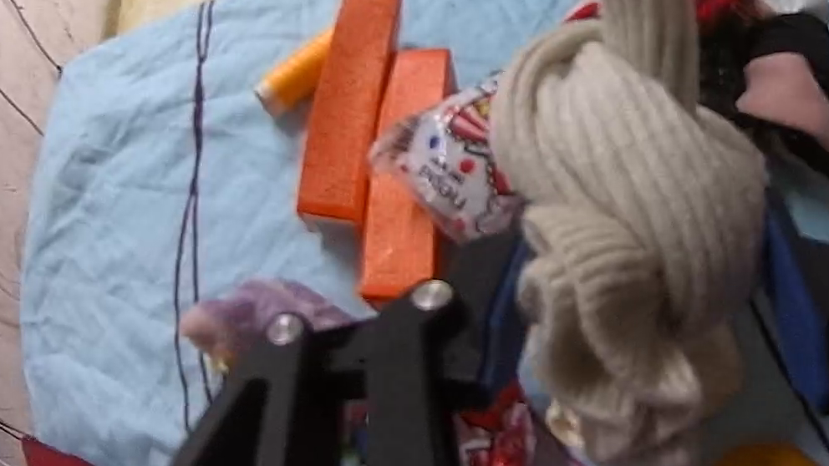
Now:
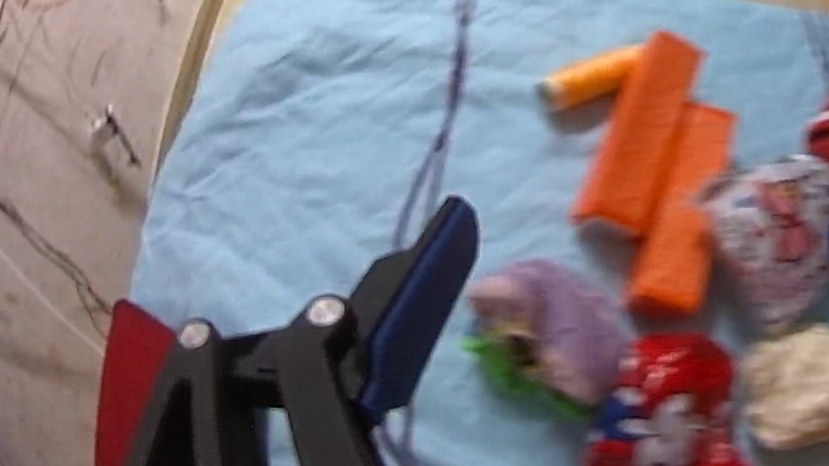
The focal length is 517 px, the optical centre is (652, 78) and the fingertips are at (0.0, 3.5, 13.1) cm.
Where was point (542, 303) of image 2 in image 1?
[241, 332]
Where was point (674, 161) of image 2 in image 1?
[378, 125]
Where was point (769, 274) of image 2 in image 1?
[487, 219]
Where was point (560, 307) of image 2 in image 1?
[264, 333]
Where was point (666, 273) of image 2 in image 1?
[381, 262]
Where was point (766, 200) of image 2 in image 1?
[456, 129]
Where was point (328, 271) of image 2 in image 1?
[138, 353]
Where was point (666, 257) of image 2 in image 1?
[380, 243]
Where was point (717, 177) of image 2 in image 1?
[405, 124]
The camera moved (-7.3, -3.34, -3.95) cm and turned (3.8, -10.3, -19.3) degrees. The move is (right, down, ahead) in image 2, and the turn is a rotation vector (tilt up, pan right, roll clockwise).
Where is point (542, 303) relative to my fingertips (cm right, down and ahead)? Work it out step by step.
In image 1: (241, 332)
Lens distortion: too large to triangulate
Depth ≈ 14.6 cm
Right of the camera ≈ -3.4 cm
Down from the camera ≈ 6.9 cm
From the fingertips = (right, down, depth) − fingertips = (-3.4, 6.9, 14.6) − (0.0, 3.5, 13.1) = (-3.4, 3.4, 1.5) cm
Between the fingers? no
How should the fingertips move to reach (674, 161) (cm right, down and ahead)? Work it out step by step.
In image 1: (378, 125)
Lens distortion: too large to triangulate
Depth ≈ 20.9 cm
Right of the camera = (x − centre x) × depth ÷ focal length = (674 − 652) × 20.9 ÷ 517 = 0.9 cm
Down from the camera = (y − centre y) × depth ÷ focal length = (161 − 78) × 20.9 ÷ 517 = 3.4 cm
From the fingertips = (right, down, depth) − fingertips = (0.9, 3.4, 20.9) − (0.0, 3.5, 13.1) = (0.9, -0.1, 7.8) cm
Between the fingers? no
